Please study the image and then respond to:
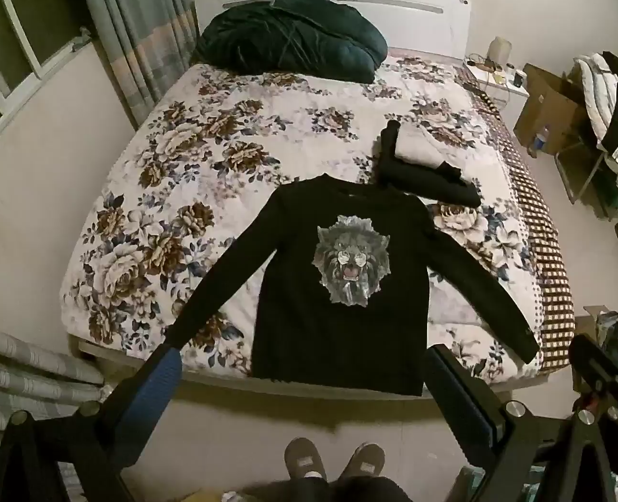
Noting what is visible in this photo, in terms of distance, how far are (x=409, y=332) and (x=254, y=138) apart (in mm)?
816

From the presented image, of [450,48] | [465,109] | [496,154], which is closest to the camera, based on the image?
[496,154]

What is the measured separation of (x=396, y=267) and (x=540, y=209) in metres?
0.634

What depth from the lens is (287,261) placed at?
0.742 meters

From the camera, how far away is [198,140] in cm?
99.1

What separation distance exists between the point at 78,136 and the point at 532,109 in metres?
2.670

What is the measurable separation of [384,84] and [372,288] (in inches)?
40.88

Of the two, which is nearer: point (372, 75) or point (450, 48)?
point (372, 75)

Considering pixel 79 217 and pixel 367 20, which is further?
pixel 367 20

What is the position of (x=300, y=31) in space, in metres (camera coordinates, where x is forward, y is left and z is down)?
(1.102, 0.031, -1.031)

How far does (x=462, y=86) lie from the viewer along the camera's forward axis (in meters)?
1.227

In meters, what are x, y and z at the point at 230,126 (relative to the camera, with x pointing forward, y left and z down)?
(1.025, 0.296, -0.476)

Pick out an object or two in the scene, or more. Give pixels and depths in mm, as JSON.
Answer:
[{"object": "folded black garment", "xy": [428, 179], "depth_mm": 780}, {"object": "chest", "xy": [337, 289], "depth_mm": 703}]

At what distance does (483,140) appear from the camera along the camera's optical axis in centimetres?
97.5

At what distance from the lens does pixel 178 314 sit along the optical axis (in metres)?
0.689

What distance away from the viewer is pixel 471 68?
4.600 ft

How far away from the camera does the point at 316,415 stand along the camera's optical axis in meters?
0.930

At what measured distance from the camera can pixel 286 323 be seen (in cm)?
67.5
